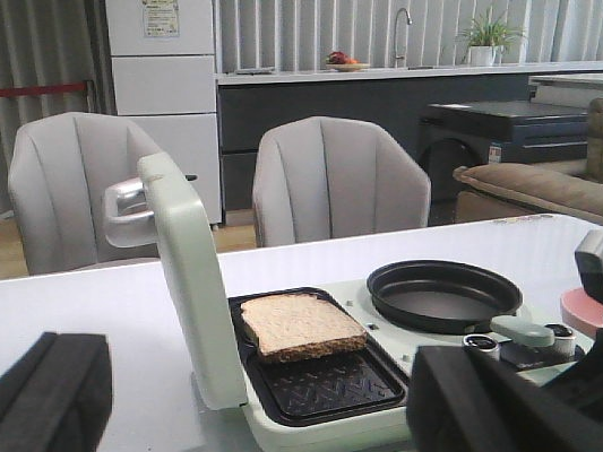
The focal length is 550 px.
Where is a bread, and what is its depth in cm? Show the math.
Position in the image: (291, 327)
Endpoints: (248, 333), (351, 318)
Size in the image = √((351 - 248)² + (333 - 318)²) = 104 px
Real size ≈ 10.6 cm
Distance = focal length · real size / size in the image = 550 · 10.6 / 104 = 56.1 cm
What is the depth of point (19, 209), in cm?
153.2
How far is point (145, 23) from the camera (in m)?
3.050
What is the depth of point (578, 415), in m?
0.079
